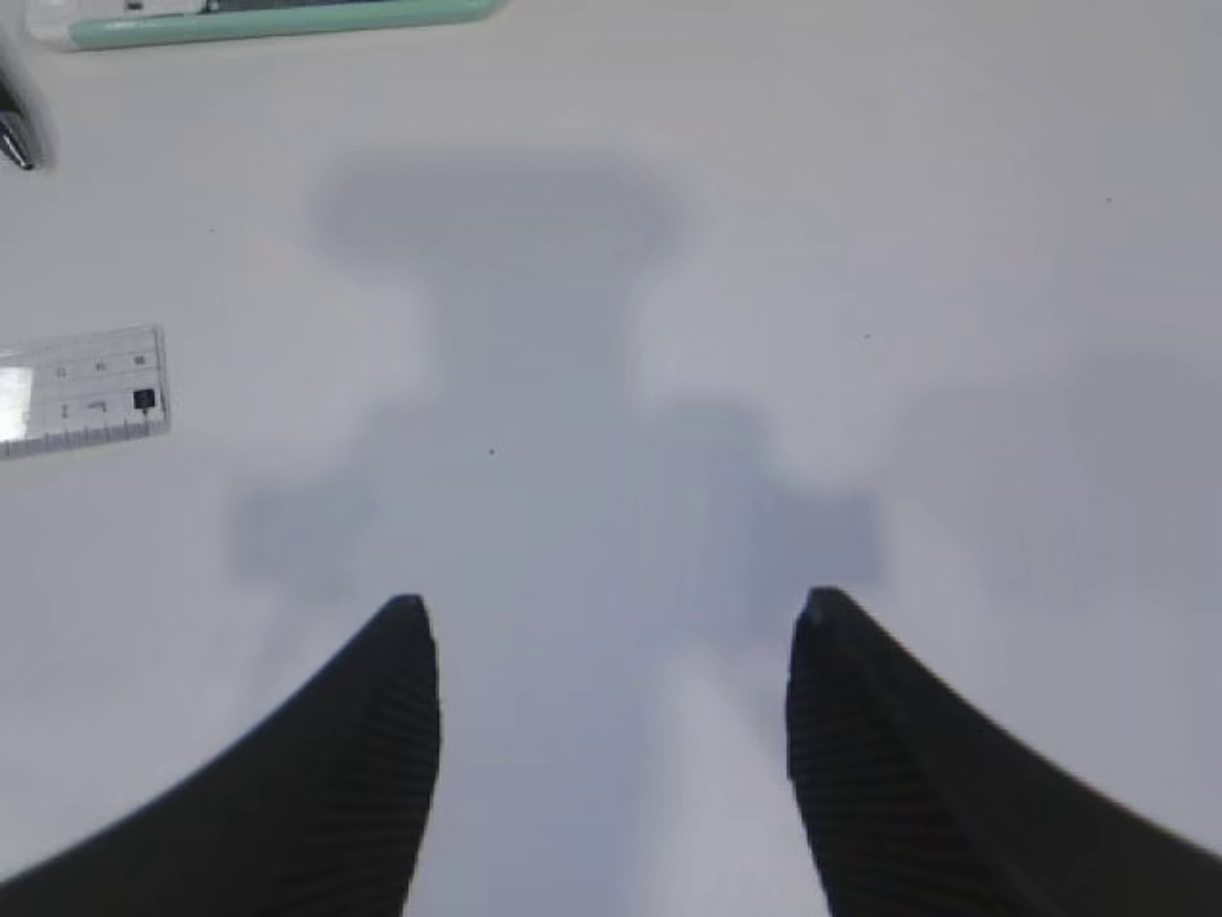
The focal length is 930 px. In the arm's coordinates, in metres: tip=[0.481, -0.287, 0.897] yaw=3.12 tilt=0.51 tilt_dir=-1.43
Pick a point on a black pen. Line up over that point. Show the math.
Black pen: pixel (14, 128)
Going straight down, the gripper lands at: (638, 559)
Error right in the image ≈ -0.172 m
Error up in the image ≈ 0.116 m
Image right, in the arm's axes = (cos(yaw), sin(yaw)) = (cos(3.12), sin(3.12)) = (-1.000, 0.022)
Image up, in the arm's axes = (-sin(yaw), cos(yaw)) = (-0.022, -1.000)
Move = error right · image right + error up · image up = -0.172 · (-1.000, 0.022) + 0.116 · (-0.022, -1.000) = (0.169, -0.120) m
Target = tip + move = (0.481, -0.287) + (0.169, -0.120) = (0.650, -0.407) m
Length of the move = √(0.169² + (-0.120)²) = 0.207 m
Lined up already (within 0.02 m)? 0.207 ≥ 0.02, so no
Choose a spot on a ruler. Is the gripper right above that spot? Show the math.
Ruler: pixel (90, 390)
Going straight down, the gripper lands at: (638, 559)
Error right in the image ≈ -0.145 m
Error up in the image ≈ 0.044 m
Image right, in the arm's axes = (cos(yaw), sin(yaw)) = (cos(3.12), sin(3.12)) = (-1.000, 0.022)
Image up, in the arm's axes = (-sin(yaw), cos(yaw)) = (-0.022, -1.000)
Move = error right · image right + error up · image up = -0.145 · (-1.000, 0.022) + 0.044 · (-0.022, -1.000) = (0.144, -0.047) m
Target = tip + move = (0.481, -0.287) + (0.144, -0.047) = (0.625, -0.334) m
Length of the move = √(0.144² + (-0.047)²) = 0.151 m
Lined up (within 0.02 m)? 0.151 ≥ 0.02, so no
